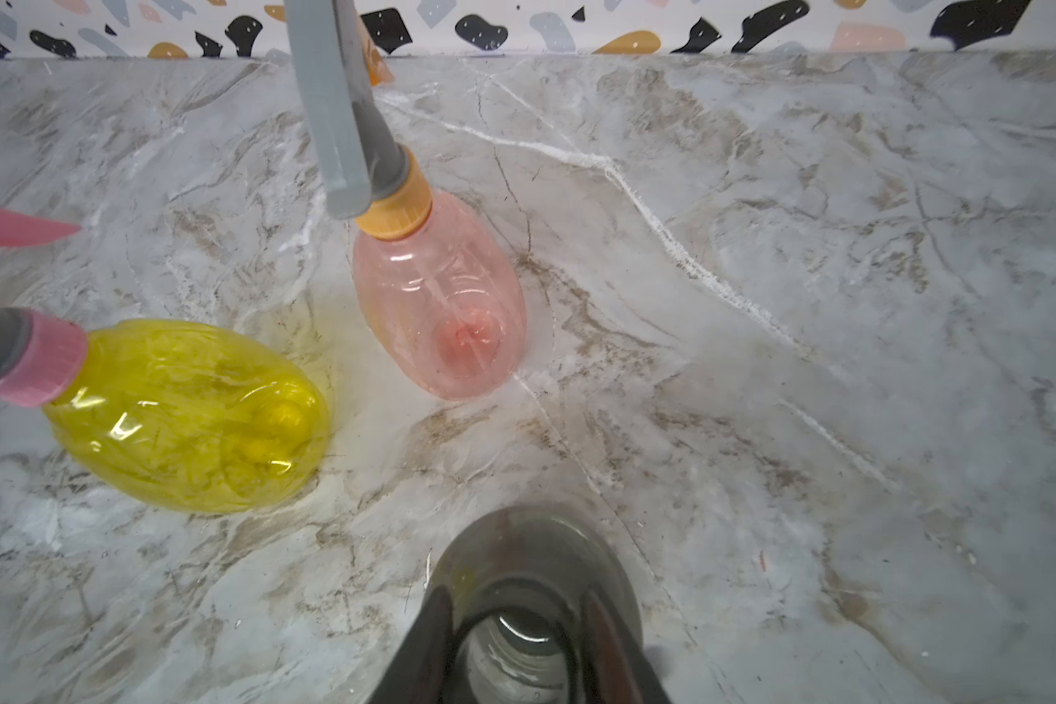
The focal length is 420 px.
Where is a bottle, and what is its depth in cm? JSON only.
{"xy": [441, 300], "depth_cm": 18.7}
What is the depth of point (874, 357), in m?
0.244
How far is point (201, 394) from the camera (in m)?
0.183
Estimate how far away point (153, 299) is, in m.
0.321
